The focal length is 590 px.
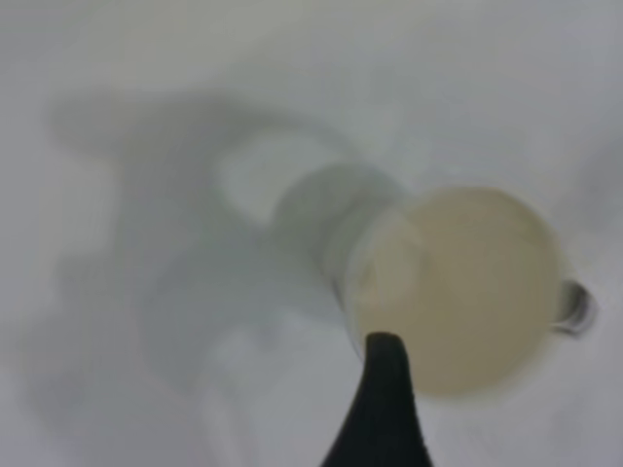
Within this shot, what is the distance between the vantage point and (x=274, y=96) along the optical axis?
33.9 cm

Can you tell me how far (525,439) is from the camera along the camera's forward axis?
1.291 ft

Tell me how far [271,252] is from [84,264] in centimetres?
10.3

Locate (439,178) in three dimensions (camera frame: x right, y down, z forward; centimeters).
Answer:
(7.4, -3.8, 36.3)

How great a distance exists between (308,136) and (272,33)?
6.0 cm

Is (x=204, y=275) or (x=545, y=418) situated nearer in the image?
(x=204, y=275)

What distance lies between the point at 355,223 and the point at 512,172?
105 mm

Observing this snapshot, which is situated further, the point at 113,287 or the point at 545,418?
the point at 545,418

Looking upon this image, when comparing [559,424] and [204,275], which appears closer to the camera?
[204,275]

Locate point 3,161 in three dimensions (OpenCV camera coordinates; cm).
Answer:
(-16.5, -4.1, 31.6)

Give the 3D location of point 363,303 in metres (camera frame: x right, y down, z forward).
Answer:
(0.026, 0.036, 0.339)

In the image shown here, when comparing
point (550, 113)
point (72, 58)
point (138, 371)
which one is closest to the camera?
point (72, 58)

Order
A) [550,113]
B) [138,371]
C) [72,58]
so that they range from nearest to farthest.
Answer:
[72,58] < [138,371] < [550,113]

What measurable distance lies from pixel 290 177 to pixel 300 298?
2.84 inches

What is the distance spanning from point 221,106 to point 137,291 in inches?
4.50

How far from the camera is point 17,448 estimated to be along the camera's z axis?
0.336 metres

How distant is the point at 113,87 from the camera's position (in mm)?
322

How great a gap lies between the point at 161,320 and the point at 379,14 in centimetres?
21.6

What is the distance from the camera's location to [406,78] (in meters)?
0.352

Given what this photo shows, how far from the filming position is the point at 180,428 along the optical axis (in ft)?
1.154

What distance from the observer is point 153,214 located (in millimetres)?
334

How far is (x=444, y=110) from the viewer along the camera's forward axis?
35.8 centimetres

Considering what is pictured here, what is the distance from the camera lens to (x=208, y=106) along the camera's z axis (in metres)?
0.332
